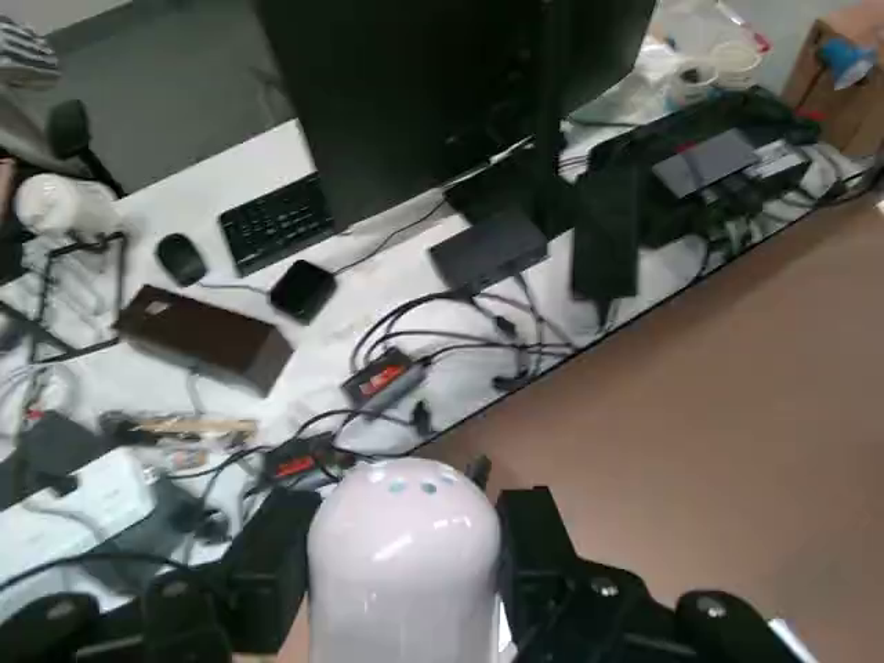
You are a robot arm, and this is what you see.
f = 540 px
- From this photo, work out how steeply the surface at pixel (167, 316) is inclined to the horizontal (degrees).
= 2
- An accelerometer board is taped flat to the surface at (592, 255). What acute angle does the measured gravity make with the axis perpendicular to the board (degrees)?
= 27
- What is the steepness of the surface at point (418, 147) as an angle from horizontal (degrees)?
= 84
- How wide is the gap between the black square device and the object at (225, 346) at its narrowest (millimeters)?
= 43
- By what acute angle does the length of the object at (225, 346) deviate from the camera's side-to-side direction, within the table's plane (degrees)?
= 22
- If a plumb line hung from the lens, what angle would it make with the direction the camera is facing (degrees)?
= 33
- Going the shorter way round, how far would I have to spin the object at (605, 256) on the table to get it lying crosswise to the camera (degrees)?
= 81
